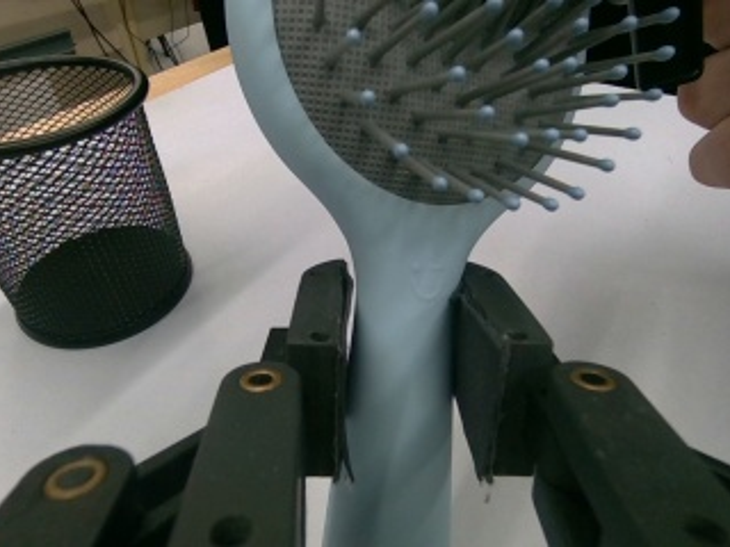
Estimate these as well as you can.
Q1. I'm trying to figure out if the surface at (630, 397) or the surface at (46, 338) is closer to the camera. Which?
A1. The surface at (630, 397).

Q2. Give me the depth of the surface at (471, 411). (in inches)
A2. 3.4 inches.

Q3. Do you think the surface at (357, 78) or the surface at (156, 124) is closer to the camera?
A3. The surface at (357, 78).

